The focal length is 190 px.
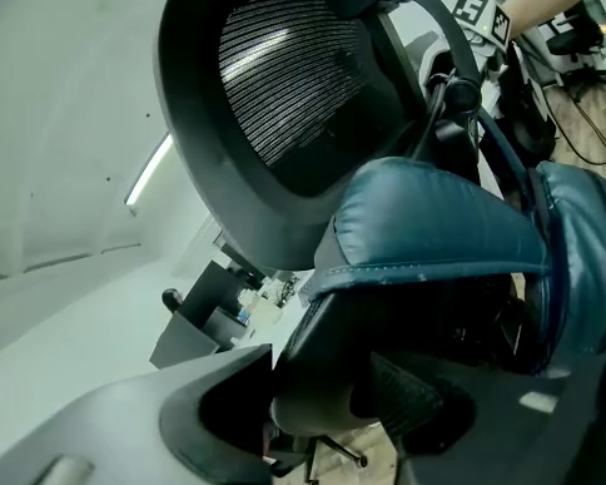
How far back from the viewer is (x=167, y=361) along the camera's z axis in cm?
93.1

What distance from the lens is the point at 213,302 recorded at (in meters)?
1.174

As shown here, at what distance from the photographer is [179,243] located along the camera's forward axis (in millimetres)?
3317

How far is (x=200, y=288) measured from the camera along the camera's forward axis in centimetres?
114.8

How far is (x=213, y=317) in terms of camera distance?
106.4cm

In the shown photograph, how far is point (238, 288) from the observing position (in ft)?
4.159

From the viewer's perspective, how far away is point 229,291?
124.4cm

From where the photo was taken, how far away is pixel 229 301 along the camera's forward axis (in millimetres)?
1244
